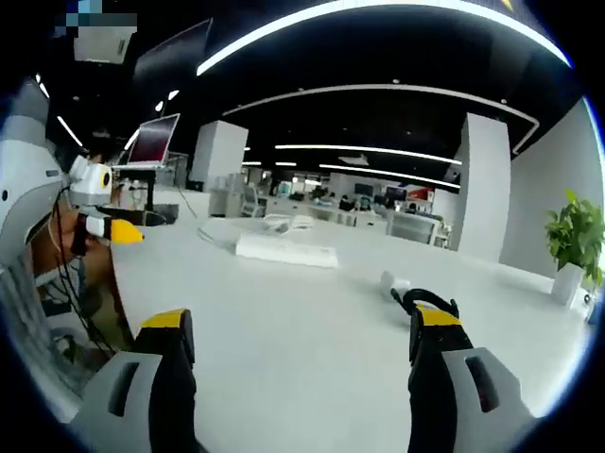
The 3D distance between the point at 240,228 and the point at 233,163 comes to 4921mm.
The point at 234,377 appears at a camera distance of 121mm.
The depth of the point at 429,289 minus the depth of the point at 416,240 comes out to -1160mm.
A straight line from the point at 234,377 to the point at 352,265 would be 386mm long.
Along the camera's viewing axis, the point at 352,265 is 464mm out.
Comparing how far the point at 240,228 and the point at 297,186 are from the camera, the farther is the point at 297,186.
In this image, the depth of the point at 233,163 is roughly 4997mm.
